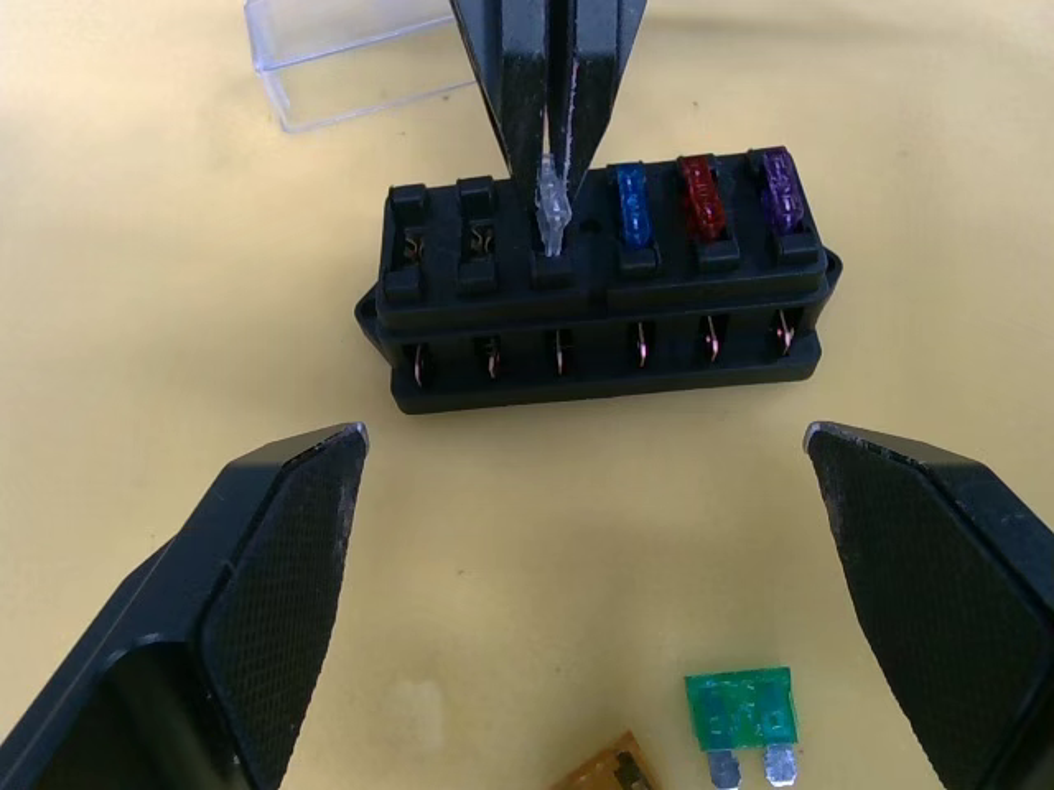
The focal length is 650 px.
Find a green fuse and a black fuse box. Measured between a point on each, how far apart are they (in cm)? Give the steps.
Green fuse: at (741, 708), depth ≈ 11.2 cm
Black fuse box: at (481, 321), depth ≈ 13.4 cm
Difference across the image ≈ 8.4 cm
Depth difference = 13.4 − 11.2 = 2.2 cm
Total distance = √(difference across the image² + depth difference²) = √(8.4² + 2.2²) = 8.7 cm
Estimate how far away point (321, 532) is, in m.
0.08
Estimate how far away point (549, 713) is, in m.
0.12
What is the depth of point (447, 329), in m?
0.14
